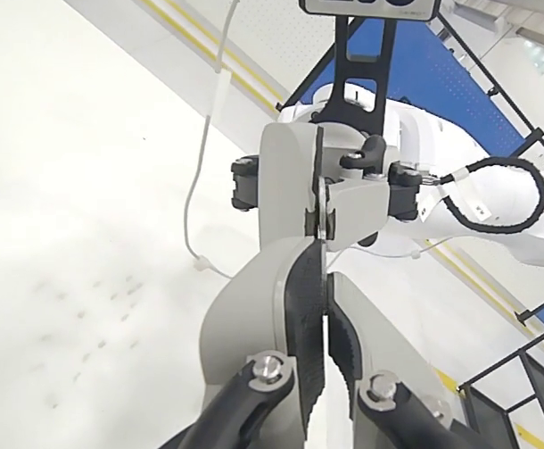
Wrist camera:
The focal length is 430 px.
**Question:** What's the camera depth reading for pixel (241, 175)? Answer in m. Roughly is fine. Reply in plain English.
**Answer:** Pixel (241, 175) appears at a camera distance of 0.20 meters.

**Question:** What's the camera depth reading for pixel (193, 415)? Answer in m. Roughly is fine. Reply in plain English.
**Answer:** Pixel (193, 415) appears at a camera distance of 0.30 meters.

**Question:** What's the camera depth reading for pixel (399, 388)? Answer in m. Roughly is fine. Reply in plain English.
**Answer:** Pixel (399, 388) appears at a camera distance of 0.08 meters.

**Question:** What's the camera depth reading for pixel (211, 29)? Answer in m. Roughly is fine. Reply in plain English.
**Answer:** Pixel (211, 29) appears at a camera distance of 2.91 meters.

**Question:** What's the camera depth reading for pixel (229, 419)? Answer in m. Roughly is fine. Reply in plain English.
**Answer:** Pixel (229, 419) appears at a camera distance of 0.08 meters.

